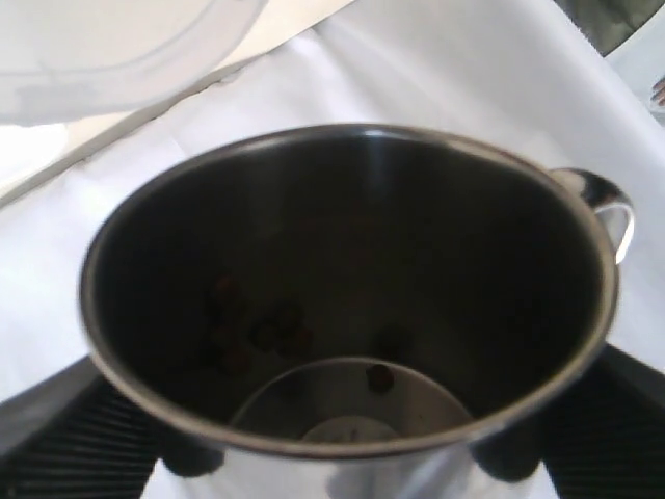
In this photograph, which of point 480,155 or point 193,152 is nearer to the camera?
point 480,155

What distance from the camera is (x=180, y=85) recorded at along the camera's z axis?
0.435 ft

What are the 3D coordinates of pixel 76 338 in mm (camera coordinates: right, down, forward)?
(-208, 89, 420)

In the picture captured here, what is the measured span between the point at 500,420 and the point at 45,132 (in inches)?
17.28

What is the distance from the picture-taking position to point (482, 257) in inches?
5.03

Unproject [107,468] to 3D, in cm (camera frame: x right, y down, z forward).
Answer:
(-3.7, 3.9, 8.5)

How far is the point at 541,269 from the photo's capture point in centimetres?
11.1

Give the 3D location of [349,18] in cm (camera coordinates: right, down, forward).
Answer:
(1.9, -22.9, 55.8)

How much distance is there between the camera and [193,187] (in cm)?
11.9

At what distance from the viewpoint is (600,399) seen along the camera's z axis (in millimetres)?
82

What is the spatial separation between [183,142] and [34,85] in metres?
0.367

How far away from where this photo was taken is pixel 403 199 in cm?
13.5

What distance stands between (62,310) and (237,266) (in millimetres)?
356

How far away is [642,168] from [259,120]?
1.282 ft

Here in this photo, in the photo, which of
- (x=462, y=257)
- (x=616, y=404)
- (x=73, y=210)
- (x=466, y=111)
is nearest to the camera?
(x=616, y=404)

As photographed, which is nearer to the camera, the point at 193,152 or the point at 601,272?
the point at 601,272

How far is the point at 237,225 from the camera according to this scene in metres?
0.129

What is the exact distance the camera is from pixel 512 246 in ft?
0.392

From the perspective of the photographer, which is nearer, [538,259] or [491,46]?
[538,259]

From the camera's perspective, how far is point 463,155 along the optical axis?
0.409 feet

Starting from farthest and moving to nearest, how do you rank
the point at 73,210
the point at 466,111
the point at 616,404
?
the point at 466,111 → the point at 73,210 → the point at 616,404

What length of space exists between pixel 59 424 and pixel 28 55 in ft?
0.271
